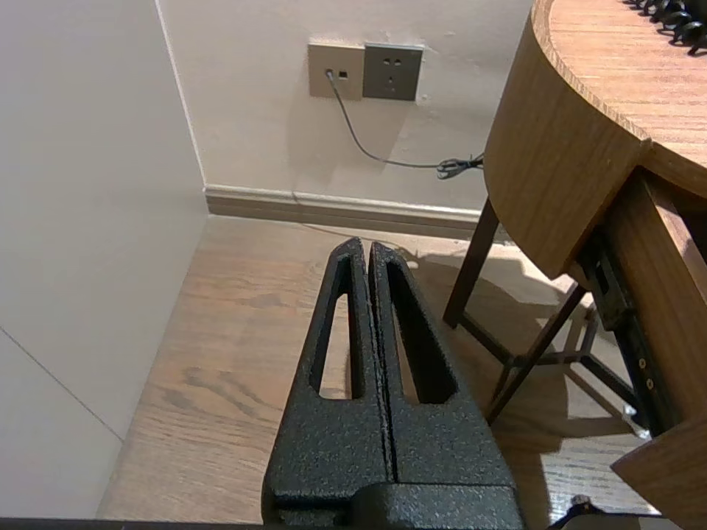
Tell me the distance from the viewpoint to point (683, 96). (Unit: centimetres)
The camera is 33.6 cm from point (683, 96).
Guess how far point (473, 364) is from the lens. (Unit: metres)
The depth is 0.812 m.
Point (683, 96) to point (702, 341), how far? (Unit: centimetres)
That's roughly 17.2 cm.
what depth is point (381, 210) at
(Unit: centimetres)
I'd say 91.8 cm.
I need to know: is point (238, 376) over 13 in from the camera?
Yes.
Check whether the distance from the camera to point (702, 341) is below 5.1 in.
No.
